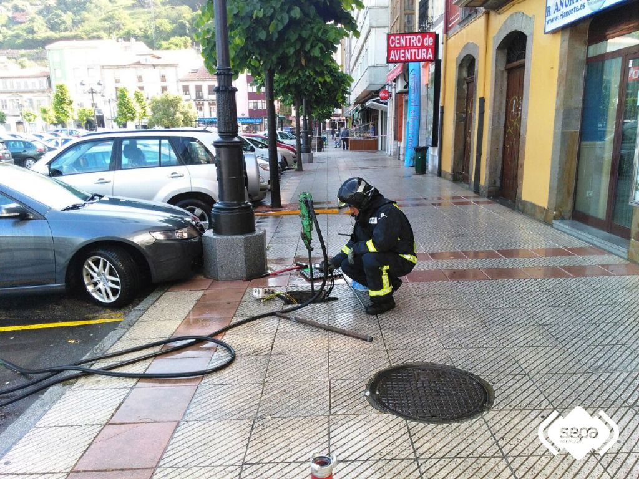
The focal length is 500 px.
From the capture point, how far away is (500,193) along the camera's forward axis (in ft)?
37.8

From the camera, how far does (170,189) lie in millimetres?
8305

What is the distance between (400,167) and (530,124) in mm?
11888

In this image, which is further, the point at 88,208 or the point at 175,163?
the point at 175,163

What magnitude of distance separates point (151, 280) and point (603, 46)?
7.21 meters

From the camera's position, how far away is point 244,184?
6.15 metres

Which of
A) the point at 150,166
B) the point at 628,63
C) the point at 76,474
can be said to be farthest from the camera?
the point at 150,166

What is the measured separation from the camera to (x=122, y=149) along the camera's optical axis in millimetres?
8375

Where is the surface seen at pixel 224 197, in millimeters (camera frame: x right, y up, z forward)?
(-1148, 508, 6023)

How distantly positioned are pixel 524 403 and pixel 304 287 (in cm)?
301

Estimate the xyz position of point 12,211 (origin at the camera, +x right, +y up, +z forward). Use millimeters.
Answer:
(-3173, 293, 5156)

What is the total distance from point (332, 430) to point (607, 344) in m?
2.42

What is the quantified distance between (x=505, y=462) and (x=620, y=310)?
2.77 meters

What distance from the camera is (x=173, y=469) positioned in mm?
2697

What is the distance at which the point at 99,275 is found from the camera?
17.8 feet

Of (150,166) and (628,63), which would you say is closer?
(628,63)

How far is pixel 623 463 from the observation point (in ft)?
8.42

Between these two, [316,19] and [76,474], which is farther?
[316,19]

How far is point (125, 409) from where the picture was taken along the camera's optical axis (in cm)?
335

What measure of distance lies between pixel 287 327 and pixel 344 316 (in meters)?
0.58

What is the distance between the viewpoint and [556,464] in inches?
102

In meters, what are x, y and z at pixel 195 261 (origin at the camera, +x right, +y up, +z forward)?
(-1.54, -0.27, 6.22)

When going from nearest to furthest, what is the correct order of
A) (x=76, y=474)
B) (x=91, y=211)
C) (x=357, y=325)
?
(x=76, y=474) < (x=357, y=325) < (x=91, y=211)
